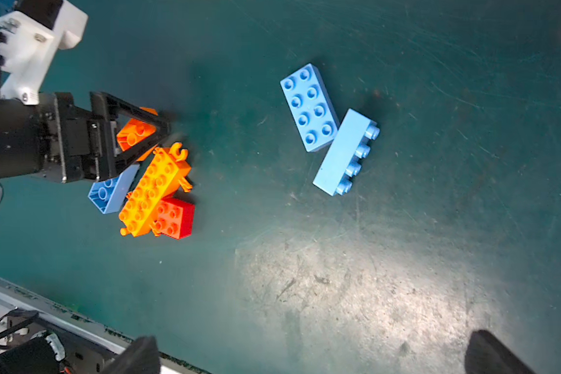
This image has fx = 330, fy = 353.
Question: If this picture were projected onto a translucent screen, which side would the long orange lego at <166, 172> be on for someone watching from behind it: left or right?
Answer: Right

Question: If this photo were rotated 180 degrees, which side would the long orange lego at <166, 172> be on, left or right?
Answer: Right

